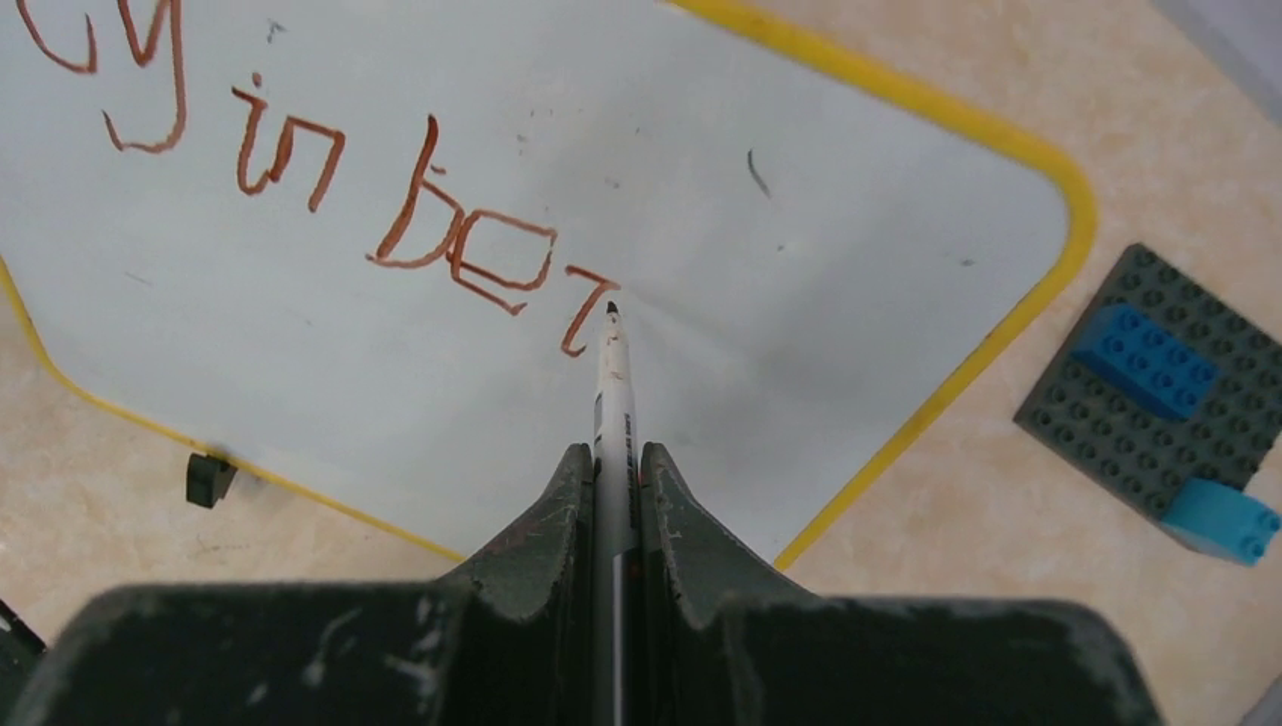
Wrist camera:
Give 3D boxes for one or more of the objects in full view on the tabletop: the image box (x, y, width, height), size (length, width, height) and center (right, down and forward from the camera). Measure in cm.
1. small black plastic block: [186, 454, 51, 54], [2.5, 1.4, 4.2], [-21.4, 5.9, 33.3] cm

